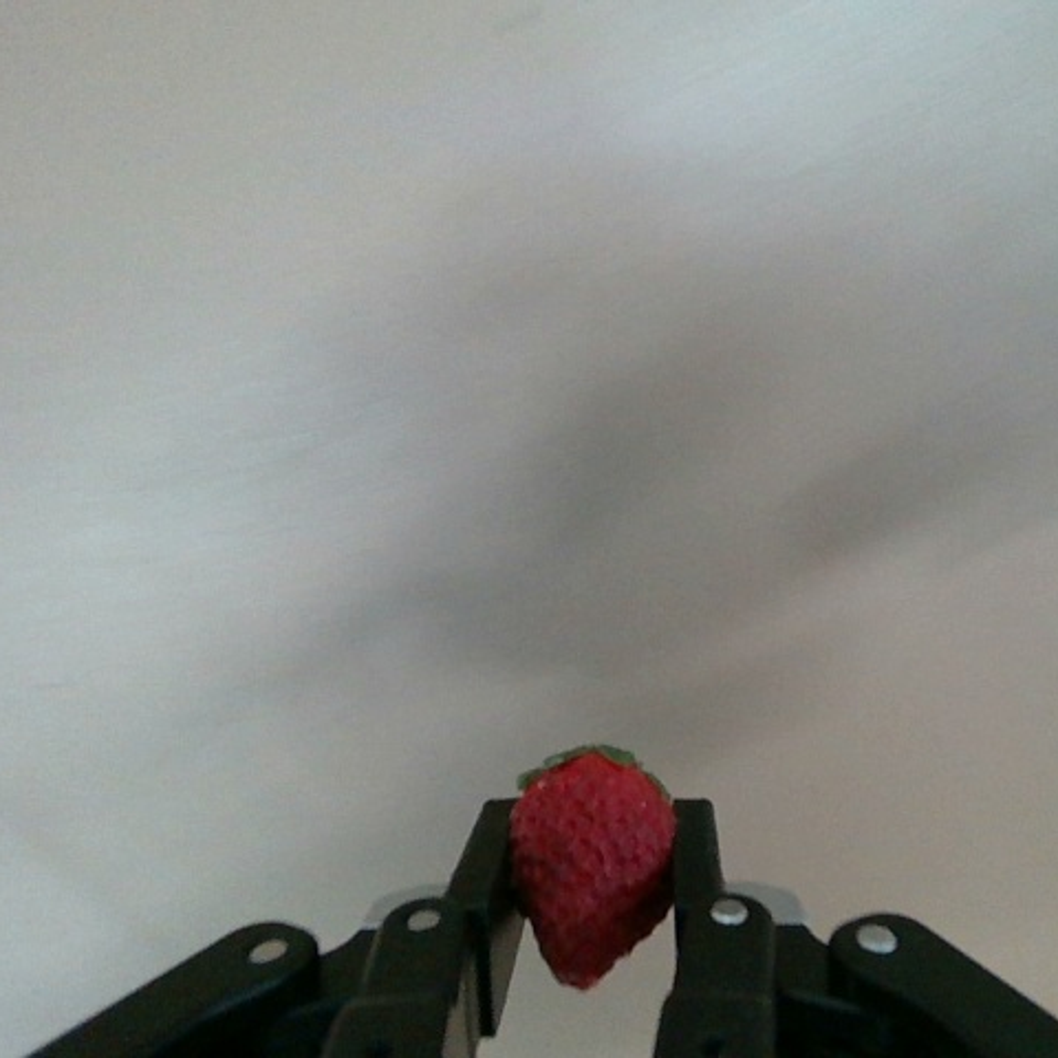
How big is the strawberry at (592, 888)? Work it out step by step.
Actual span ≈ 3.7 cm
Endpoints: (592, 746), (592, 984)
Apparent span = 984 − 746 = 238 px
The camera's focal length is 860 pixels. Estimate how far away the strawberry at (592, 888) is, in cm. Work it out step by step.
Depth = focal length × actual span / apparent span = 860 × 3.7 / 238 = 13.4 cm
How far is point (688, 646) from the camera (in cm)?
24.6
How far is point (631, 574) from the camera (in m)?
0.239
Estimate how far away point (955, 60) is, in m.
0.181
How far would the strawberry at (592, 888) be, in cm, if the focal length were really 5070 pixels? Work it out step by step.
Depth = focal length × actual span / apparent span = 5070 × 3.7 / 238 = 78.8 cm
